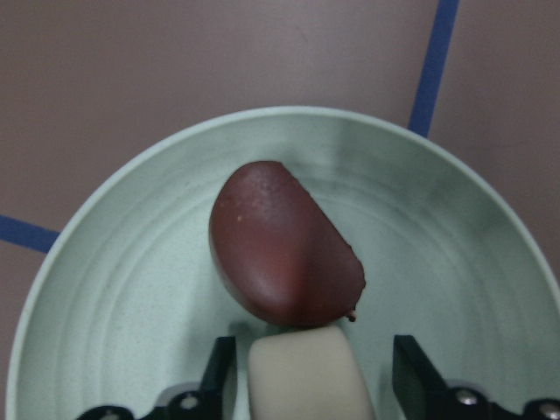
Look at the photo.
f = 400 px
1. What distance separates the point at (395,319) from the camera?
16.8 cm
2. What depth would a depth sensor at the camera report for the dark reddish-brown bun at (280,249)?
13.1 cm
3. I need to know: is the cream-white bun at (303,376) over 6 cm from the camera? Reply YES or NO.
YES
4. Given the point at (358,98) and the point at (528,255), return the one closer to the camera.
The point at (528,255)
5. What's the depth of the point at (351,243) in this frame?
17.3 cm
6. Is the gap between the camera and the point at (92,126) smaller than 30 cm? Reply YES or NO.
YES
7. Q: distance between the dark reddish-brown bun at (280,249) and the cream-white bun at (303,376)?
3.9 cm
